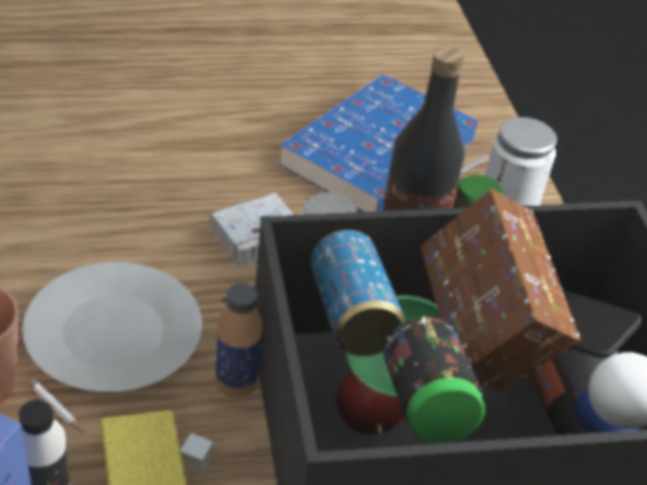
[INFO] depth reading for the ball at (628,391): 0.93 m
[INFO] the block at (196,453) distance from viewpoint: 1.01 m
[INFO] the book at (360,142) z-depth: 1.40 m
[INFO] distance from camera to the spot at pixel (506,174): 1.27 m
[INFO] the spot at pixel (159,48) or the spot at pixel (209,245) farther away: The spot at pixel (159,48)
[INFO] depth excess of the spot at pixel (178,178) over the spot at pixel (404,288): 0.21 m
